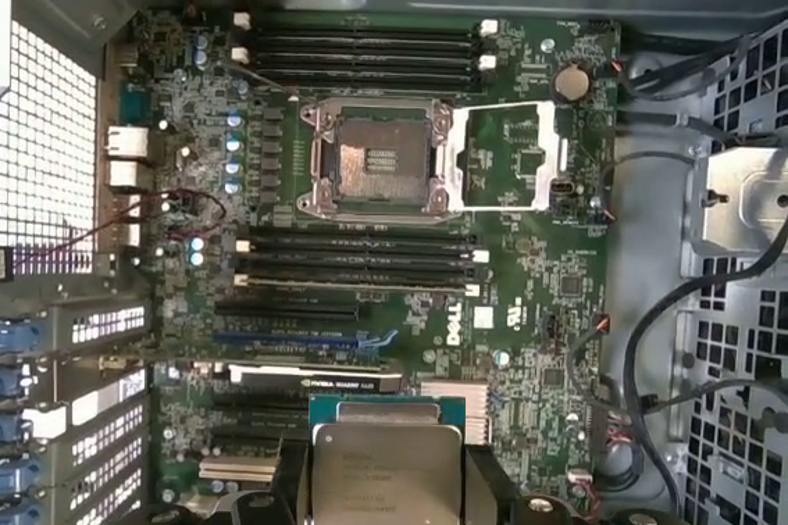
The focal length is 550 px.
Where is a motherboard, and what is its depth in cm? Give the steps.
Pixel: (385, 224)
Edge pixels: (146, 258), (604, 268)
Apparent span = √((604 - 146)² + (268 - 258)²) = 458 px
Physical span ≈ 28.9 cm
Distance from the camera = focal length · physical span / apparent span = 550 · 28.9 / 458 = 34.7 cm
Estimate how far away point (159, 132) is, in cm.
33.5
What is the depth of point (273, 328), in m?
0.350
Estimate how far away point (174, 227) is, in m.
0.339
